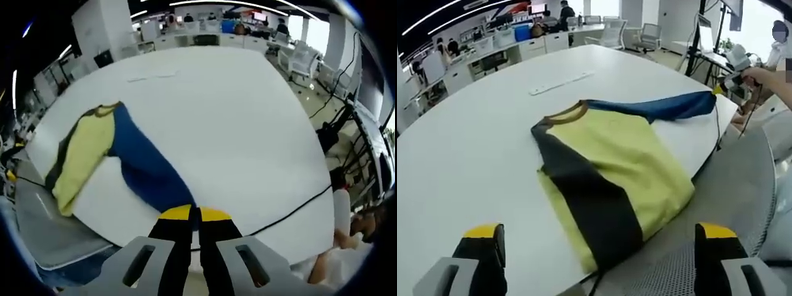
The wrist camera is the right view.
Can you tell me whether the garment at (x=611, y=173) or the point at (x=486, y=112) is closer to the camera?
the garment at (x=611, y=173)
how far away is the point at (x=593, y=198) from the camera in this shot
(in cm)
about 29.0 cm
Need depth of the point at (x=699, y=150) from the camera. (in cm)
about 37.8 cm
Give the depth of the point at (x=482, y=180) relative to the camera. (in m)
about 0.328 m
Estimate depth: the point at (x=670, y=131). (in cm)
about 42.9 cm
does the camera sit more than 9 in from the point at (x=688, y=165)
yes
